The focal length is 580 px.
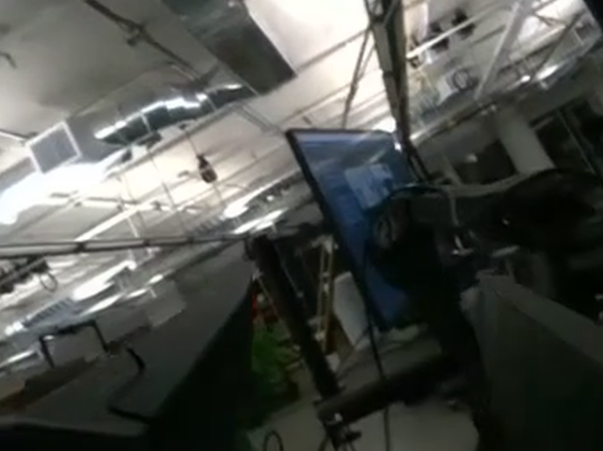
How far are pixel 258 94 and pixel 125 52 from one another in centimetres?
104.0

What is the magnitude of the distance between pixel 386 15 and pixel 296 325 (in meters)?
2.35

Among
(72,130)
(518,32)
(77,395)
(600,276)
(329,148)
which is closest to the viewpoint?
(77,395)

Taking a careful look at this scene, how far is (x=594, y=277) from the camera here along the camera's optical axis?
48.0 cm

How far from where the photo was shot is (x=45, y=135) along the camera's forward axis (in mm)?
4155

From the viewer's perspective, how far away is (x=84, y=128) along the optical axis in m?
4.10

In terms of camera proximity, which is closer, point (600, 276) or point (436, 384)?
point (600, 276)

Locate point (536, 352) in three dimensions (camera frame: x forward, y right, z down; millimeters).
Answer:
(84, 34, 18)

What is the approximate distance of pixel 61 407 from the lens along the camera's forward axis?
6.2cm

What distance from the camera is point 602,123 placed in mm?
5020

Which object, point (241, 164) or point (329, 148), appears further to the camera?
point (241, 164)

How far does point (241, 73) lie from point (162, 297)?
259.8 cm

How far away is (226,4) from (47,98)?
5.149 feet

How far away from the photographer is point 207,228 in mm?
5641

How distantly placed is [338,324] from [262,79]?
119.36 inches

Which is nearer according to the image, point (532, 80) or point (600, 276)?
point (600, 276)

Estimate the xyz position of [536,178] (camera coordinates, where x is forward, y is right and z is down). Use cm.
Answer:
(54.4, 22.5, -4.5)

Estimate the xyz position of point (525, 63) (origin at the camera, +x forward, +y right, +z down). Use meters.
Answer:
(5.194, 2.069, -1.504)

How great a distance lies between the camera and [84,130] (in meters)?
4.09

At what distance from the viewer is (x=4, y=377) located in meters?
5.32

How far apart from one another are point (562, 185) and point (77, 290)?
570.7 centimetres

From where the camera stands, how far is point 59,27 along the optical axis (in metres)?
3.28

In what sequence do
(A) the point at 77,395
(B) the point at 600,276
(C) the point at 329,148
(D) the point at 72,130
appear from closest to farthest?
(A) the point at 77,395, (B) the point at 600,276, (C) the point at 329,148, (D) the point at 72,130
